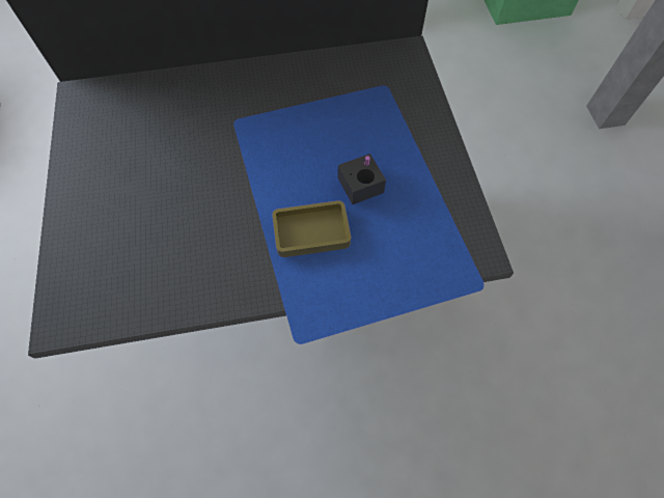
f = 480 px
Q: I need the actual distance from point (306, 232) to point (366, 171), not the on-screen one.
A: 20 cm
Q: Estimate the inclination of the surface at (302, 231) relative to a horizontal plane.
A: 0 degrees
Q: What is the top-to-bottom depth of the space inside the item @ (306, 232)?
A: 2 cm
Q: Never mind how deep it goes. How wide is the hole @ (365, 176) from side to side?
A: 4 cm
